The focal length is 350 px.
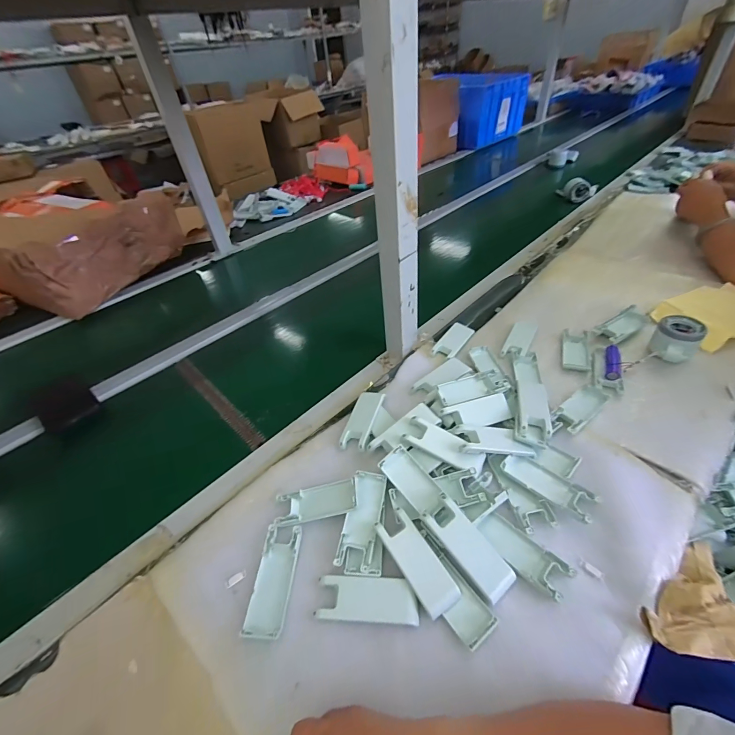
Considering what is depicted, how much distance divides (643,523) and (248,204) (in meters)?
1.302

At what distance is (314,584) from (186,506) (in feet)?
0.667

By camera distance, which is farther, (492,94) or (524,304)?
(492,94)

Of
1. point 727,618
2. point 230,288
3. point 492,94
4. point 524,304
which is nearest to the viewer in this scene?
point 727,618

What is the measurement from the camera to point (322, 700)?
0.306 m

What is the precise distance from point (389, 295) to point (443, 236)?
2.089 meters

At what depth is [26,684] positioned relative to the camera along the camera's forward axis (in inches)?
13.03

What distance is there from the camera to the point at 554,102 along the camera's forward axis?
2.088 meters

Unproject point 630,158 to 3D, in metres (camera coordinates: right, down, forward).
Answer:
(1.597, -1.270, 2.122)

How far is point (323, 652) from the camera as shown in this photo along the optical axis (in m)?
0.327

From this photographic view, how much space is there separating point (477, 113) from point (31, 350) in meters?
1.921

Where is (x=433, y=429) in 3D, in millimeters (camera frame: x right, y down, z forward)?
(85, 79, 449)

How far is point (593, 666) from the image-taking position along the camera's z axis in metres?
0.306

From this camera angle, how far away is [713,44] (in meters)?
1.435

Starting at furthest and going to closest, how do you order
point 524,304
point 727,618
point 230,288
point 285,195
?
point 285,195
point 230,288
point 524,304
point 727,618

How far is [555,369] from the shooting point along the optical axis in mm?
548

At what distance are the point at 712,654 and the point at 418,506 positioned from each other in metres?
0.271

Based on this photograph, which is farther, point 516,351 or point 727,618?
point 516,351

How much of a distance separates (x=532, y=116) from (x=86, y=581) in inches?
104.93

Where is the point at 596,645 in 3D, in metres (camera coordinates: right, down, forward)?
(0.206, 0.251, 0.316)

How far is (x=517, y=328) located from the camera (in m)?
0.624

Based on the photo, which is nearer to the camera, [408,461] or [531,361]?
[408,461]

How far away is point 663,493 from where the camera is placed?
1.285ft
